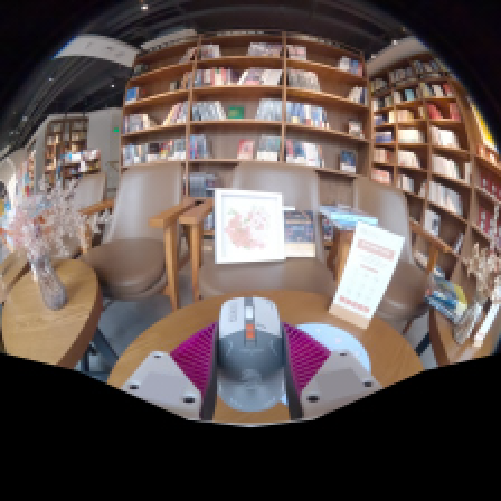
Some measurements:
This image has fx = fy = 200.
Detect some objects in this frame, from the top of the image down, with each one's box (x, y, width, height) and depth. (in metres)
book: [228, 105, 16, 14], 1.552 m
book: [237, 139, 18, 20], 1.772 m
book: [340, 150, 16, 24], 1.622 m
brown leather chair: [179, 163, 156, 137], 0.911 m
brown leather chair: [81, 163, 114, 146], 0.742 m
brown leather chair: [353, 177, 74, 154], 0.591 m
white framed floral picture: [215, 188, 69, 76], 0.788 m
book: [284, 210, 31, 47], 0.865 m
white menu sign: [329, 224, 76, 105], 0.317 m
round wooden side table: [107, 291, 316, 132], 0.257 m
light blue round mat: [297, 324, 74, 47], 0.341 m

